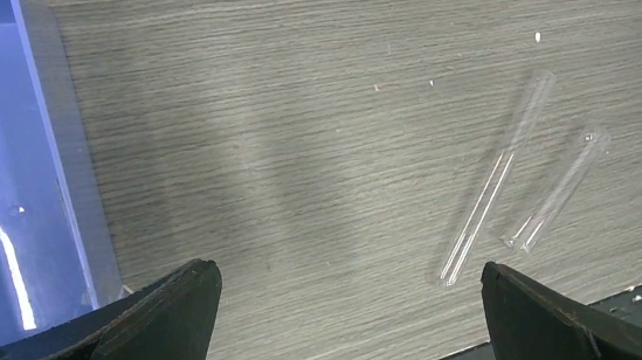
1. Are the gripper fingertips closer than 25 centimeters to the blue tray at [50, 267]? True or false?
true
